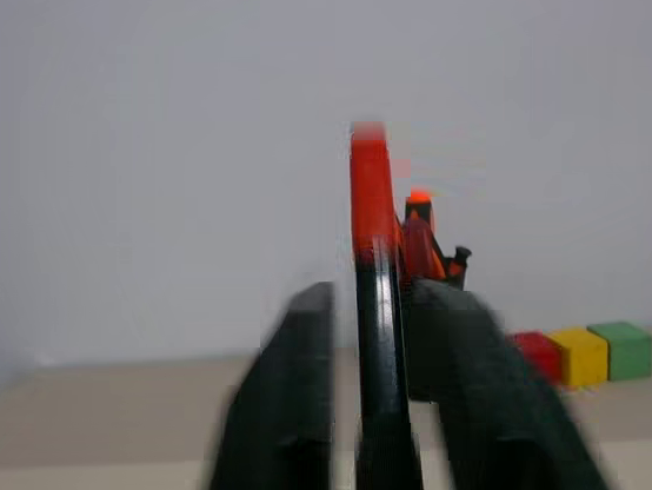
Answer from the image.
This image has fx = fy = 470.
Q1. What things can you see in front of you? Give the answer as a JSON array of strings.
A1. ["black marker with a red cap", "black and orange-red items behind the marker", "red block", "yellow block", "green block", "table", "wall"]

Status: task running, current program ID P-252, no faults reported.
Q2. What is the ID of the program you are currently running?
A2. P-252

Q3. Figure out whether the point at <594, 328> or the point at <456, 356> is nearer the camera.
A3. The point at <456, 356>

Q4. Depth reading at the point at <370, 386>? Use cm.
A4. 8.7 centimetres

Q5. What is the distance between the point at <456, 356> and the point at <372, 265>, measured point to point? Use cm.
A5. 3.8 centimetres

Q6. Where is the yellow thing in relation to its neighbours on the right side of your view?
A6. between the red and green blocks

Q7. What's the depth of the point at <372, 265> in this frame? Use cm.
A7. 10.2 centimetres

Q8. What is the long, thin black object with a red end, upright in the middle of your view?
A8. a marker

